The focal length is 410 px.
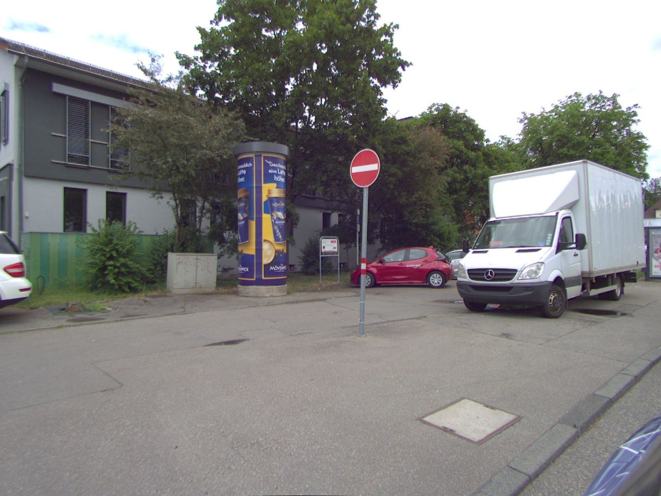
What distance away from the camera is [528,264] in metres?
8.49

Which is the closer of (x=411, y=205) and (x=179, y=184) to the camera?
(x=179, y=184)

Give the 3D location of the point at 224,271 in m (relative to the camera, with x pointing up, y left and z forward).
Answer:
(-1.10, 5.16, 19.68)

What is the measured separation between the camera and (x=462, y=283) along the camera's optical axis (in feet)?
30.9

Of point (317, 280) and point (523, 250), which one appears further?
point (317, 280)

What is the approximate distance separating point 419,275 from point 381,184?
5054mm

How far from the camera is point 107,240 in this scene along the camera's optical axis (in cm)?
1121

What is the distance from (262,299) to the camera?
10.5 meters

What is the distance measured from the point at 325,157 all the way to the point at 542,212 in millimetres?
8081

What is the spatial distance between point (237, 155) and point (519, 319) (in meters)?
8.27

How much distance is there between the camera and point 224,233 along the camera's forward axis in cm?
1976

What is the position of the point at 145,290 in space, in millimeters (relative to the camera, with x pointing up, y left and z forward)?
(-1211, 5428, 11724)

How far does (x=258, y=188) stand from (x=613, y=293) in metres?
10.1

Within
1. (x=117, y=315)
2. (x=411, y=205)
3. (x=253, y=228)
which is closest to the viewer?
(x=117, y=315)

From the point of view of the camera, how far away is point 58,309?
8.77 metres

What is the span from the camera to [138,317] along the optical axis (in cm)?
829

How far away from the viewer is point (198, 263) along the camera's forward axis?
12.4 metres

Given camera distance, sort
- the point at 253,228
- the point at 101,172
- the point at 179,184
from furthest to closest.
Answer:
the point at 101,172 > the point at 179,184 > the point at 253,228

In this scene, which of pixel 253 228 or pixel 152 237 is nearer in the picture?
pixel 253 228

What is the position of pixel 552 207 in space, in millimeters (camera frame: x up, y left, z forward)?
(891, -4979, 9594)

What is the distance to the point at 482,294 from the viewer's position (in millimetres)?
9005

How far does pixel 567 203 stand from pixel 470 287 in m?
2.98

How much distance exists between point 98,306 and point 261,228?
441 centimetres
